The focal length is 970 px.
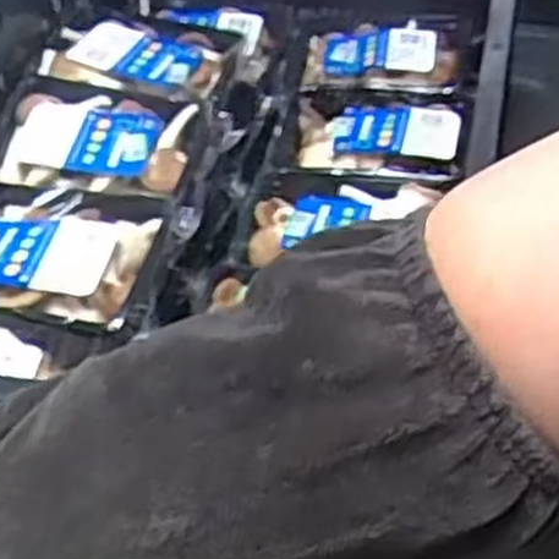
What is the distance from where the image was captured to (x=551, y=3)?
1.08m

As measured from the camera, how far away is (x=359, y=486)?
0.722 feet

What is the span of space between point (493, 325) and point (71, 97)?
62.1 cm

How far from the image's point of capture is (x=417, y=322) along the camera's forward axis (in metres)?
0.22

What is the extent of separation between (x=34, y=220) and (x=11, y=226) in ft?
0.05

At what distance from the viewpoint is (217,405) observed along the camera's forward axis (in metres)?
0.24

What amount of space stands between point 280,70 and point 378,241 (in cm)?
69.4

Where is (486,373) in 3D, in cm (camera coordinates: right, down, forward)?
(4.5, 2.1, 21.1)

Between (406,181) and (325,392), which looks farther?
(406,181)

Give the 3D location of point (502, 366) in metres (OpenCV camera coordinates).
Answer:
(0.048, 0.019, 0.209)

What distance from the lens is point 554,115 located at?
115.5 centimetres

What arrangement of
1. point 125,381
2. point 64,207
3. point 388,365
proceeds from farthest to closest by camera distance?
1. point 64,207
2. point 125,381
3. point 388,365

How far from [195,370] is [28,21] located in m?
0.64

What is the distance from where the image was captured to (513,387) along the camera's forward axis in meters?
0.21

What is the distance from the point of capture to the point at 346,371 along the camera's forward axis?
221mm

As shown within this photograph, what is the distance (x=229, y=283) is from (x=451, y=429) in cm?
49.7

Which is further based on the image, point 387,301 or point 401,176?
point 401,176

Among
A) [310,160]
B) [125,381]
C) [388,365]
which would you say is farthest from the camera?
[310,160]

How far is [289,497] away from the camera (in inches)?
8.95

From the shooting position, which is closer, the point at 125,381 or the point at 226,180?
the point at 125,381

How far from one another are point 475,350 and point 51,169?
1.845 ft

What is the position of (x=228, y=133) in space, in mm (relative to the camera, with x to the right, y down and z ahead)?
(-40, -113, 754)

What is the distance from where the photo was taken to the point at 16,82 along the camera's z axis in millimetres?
768
